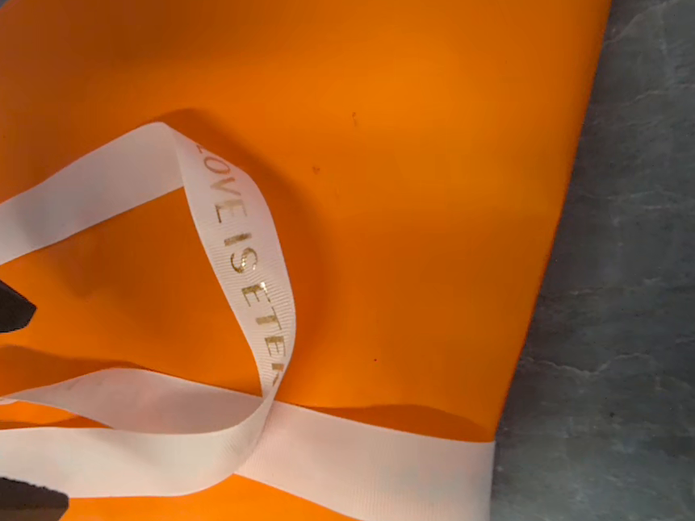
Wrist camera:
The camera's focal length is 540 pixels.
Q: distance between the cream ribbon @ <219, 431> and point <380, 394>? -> I'd say 0.06 meters.
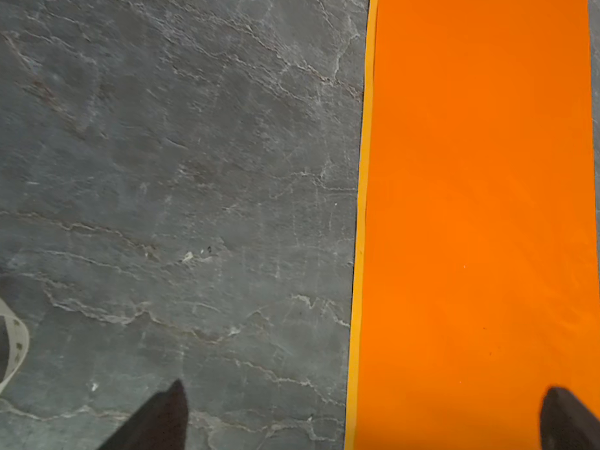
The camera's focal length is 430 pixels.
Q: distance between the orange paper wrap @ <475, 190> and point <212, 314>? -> I'd say 0.22 meters.
